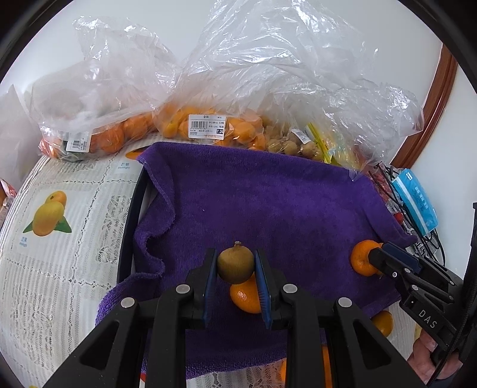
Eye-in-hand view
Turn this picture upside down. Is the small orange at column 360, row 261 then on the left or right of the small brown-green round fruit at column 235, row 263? Left
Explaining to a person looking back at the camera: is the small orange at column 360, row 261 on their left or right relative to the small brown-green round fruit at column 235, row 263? Left
